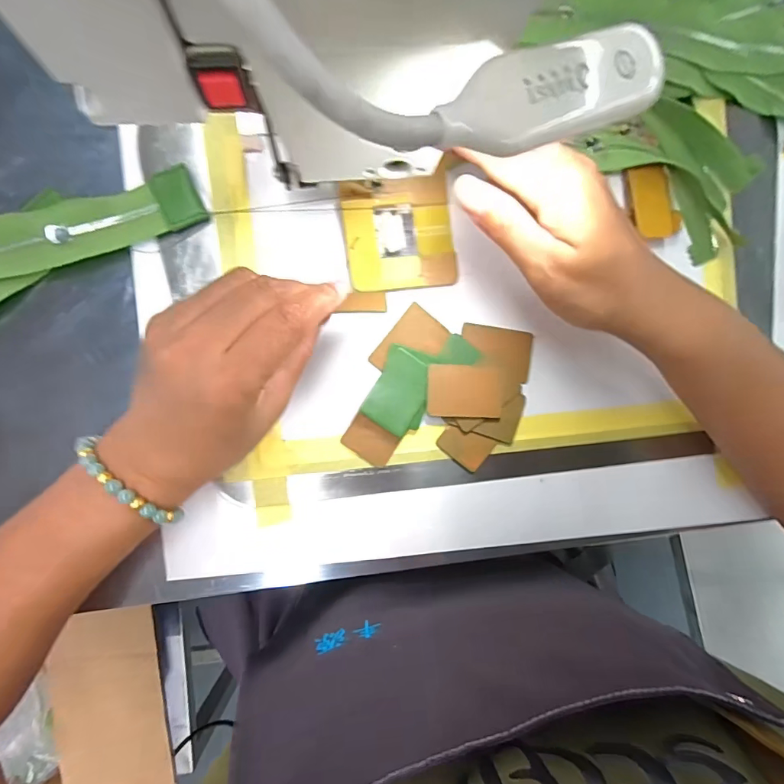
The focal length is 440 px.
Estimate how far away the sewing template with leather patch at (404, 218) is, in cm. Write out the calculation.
Endpoints: (390, 179), (403, 290)
True size ≈ 7.5 cm
Size in pixels = √((403 - 390)² + (290 - 179)²) = 112 px
Distance from the camera = focal length · true size / size in pixels = 440 · 7.5 / 112 = 29.5 cm
